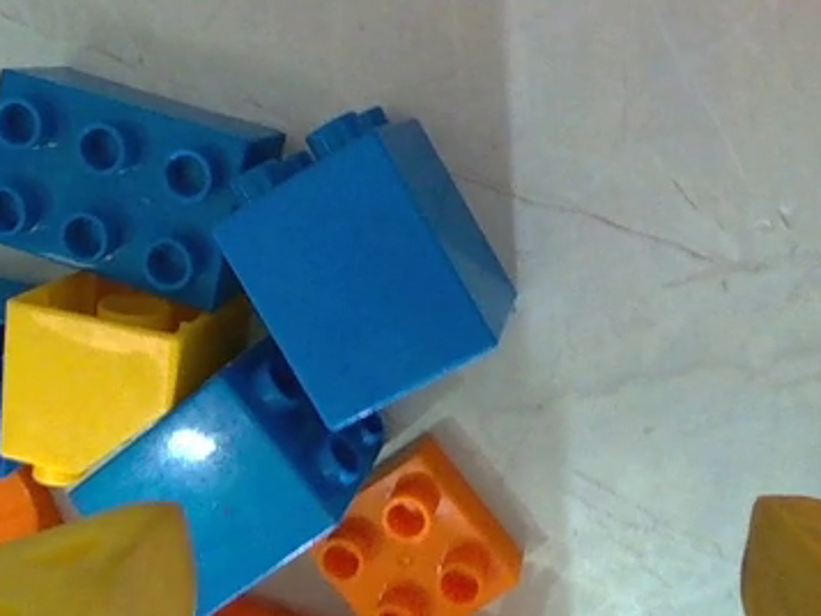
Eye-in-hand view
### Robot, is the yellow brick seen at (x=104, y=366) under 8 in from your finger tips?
yes

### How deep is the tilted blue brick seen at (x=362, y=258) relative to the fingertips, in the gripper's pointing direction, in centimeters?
5.4 cm

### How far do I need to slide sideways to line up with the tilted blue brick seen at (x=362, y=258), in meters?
left: 0.016 m

